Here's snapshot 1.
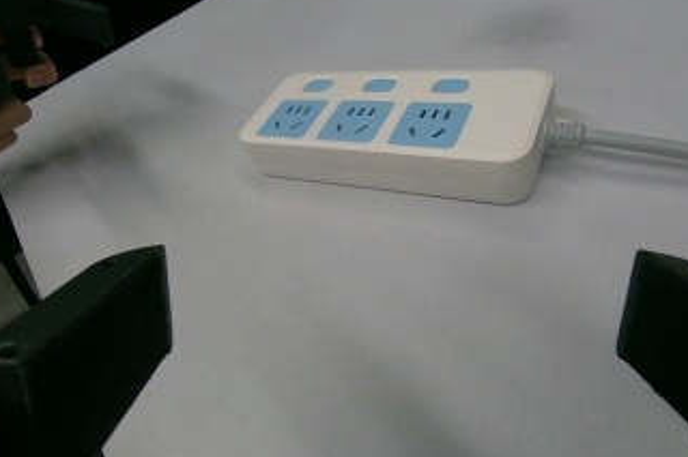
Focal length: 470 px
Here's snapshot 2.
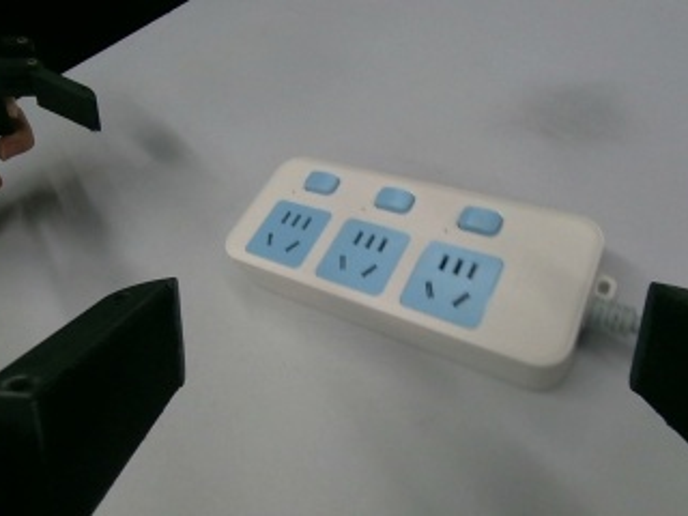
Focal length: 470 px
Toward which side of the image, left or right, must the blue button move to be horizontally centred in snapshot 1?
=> left
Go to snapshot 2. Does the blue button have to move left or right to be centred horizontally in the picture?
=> left
